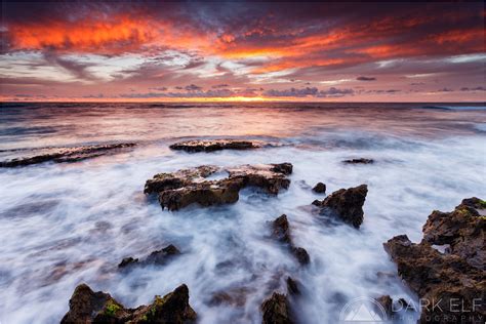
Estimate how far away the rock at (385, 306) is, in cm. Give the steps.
Edge pixels: (378, 297), (392, 316)
Actual size ≈ 30.8 cm
Size in pixels = √((392 − 378)² + (316 − 297)²) = 24 px
Focal length ≈ 270 px
Depth = focal length × actual size / size in pixels = 270 × 30.8 / 24 = 346.5 cm
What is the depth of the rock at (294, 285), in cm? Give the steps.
Edge pixels: (289, 276), (293, 295)
Actual size ≈ 27.5 cm
Size in pixels = √((293 − 289)² + (295 − 276)²) = 19 px
Depth = focal length × actual size / size in pixels = 270 × 27.5 / 19 = 390.8 cm
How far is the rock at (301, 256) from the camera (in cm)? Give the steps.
Edge pixels: (294, 246), (307, 264)
Actual size ≈ 36.4 cm
Size in pixels = √((307 − 294)² + (264 − 246)²) = 22 px
Depth = focal length × actual size / size in pixels = 270 × 36.4 / 22 = 446.7 cm
